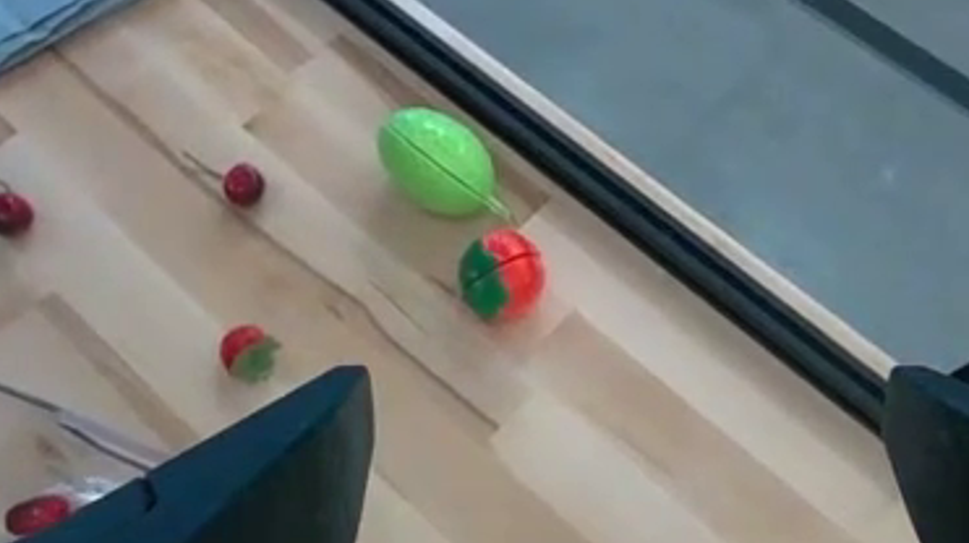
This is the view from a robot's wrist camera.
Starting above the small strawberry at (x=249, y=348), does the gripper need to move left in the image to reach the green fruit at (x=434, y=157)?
no

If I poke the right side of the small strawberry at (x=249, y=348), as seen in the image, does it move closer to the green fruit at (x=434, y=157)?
no

